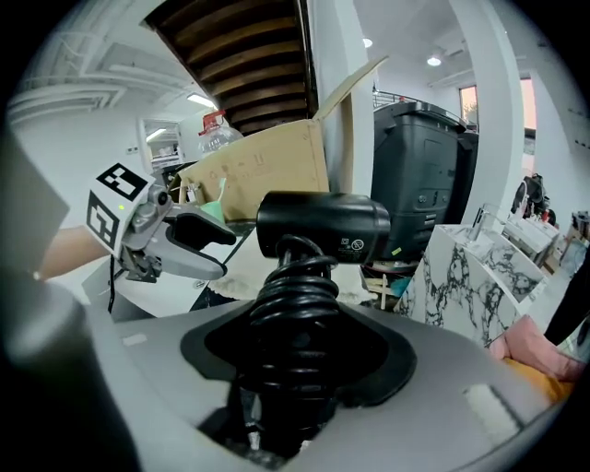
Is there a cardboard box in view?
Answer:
Yes, a large cardboard box is in view.
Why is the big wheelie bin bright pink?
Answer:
The big bin isn't pink; it is dark grey or black.
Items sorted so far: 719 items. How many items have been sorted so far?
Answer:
So far, 719 items have been sorted.
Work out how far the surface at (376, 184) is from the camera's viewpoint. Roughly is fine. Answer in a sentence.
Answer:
The surface at (376, 184) is at a depth of 724 millimeters.
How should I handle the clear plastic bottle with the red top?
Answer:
Grip it gently around the body so the thin plastic doesn't crumple.
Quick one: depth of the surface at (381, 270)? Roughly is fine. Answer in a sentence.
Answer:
Measured from the camera, the surface at (381, 270) is 817 millimeters away.
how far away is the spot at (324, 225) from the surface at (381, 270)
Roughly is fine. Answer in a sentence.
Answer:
From the surface at (381, 270) to the spot at (324, 225) it is 911 millimeters.
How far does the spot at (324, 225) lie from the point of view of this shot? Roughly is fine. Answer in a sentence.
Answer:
In this image, the depth of the spot at (324, 225) is roughly 119 millimeters.
